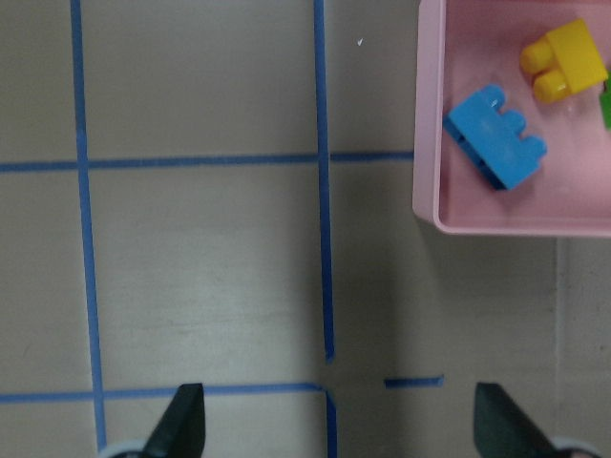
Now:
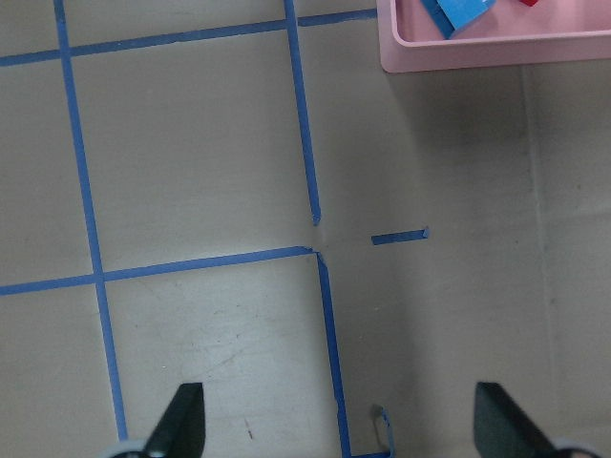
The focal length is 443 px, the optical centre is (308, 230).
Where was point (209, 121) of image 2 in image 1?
[228, 250]
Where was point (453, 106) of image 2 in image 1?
[482, 256]
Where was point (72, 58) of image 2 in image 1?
[89, 171]
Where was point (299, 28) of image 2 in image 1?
[330, 164]
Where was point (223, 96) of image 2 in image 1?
[245, 226]
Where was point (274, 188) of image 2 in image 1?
[289, 323]
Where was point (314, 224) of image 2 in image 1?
[326, 363]
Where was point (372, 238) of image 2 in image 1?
[385, 381]
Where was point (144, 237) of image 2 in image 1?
[151, 360]
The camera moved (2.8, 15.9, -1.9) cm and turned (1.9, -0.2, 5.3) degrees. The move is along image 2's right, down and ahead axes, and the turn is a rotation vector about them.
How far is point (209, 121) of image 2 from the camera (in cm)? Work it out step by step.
In image 1: (228, 250)
Lens distortion: small
With the camera's turn undone = (228, 250) rotated by (-1.9, 0.2, -5.3) degrees = (232, 272)
Disparity in y = 272 - 121 = 151 px
Pixels from centre = 272 - 230 = 42 px
Depth = (focal length × move down - pixels from centre × move ahead) / disparity = (443 × 15.9 - 42 × (-1.9)) / 151 = (7043.7 - (-79.8)) / 151 = 7123.5 / 151 = 47.2 cm
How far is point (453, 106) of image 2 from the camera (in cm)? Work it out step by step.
In image 1: (482, 256)
Lens distortion: small
With the camera's turn undone = (482, 256) rotated by (-1.9, 0.2, -5.3) degrees = (486, 254)
Disparity in y = 254 - 106 = 148 px
Pixels from centre = 254 - 230 = 24 px
Depth = (focal length × move down - pixels from centre × move ahead) / disparity = (443 × 15.9 - 24 × (-1.9)) / 148 = (7043.7 - (-45.6)) / 148 = 7089.3 / 148 = 47.9 cm
